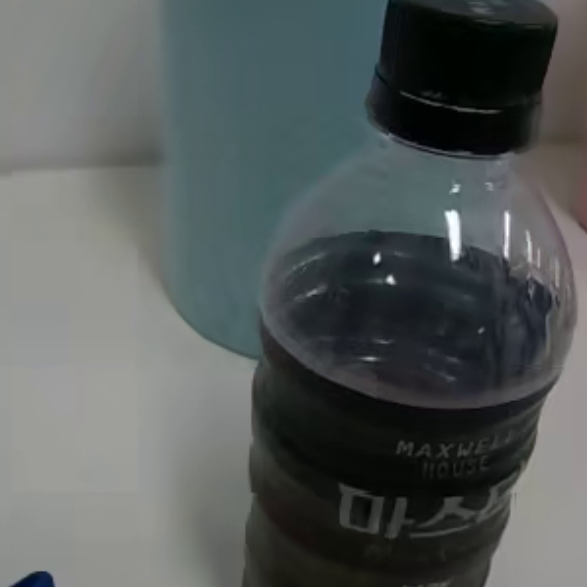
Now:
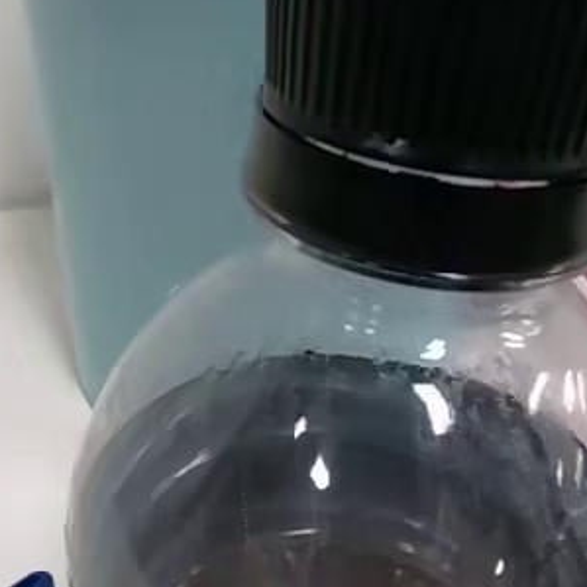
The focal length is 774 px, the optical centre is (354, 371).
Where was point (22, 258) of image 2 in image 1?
[120, 204]
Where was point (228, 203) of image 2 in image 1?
[306, 151]
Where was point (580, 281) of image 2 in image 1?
[582, 237]
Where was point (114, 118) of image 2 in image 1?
[226, 88]
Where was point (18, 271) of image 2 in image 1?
[118, 214]
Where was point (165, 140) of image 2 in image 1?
[263, 104]
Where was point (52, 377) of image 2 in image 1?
[153, 293]
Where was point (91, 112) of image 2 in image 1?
[208, 83]
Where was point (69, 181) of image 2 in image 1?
[185, 135]
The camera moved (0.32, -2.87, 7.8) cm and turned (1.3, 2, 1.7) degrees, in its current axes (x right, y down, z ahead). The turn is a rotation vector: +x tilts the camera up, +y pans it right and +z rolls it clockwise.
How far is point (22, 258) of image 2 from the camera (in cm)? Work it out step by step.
In image 1: (120, 204)
Lens distortion: small
With the camera's turn undone = (120, 204) rotated by (-1.3, -2, -1.7) degrees = (87, 228)
Parallax in x = 87 - 22 = 65 px
Pixels from centre = 87 - 354 = -267 px
Depth = (focal length × move right - pixels from centre × move ahead) / parallax = (774 × 0.32 - (-267) × 7.8) / 65 = (247.68 - (-2082.6)) / 65 = 2330.28 / 65 = 35.9 cm
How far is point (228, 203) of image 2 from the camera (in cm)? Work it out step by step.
In image 1: (306, 151)
Lens distortion: small
With the camera's turn undone = (306, 151) rotated by (-1.3, -2, -1.7) degrees = (273, 171)
Parallax in x = 273 - 228 = 45 px
Pixels from centre = 273 - 354 = -81 px
Depth = (focal length × move right - pixels from centre × move ahead) / parallax = (774 × 0.32 - (-81) × 7.8) / 45 = (247.68 - (-631.8)) / 45 = 879.48 / 45 = 19.5 cm
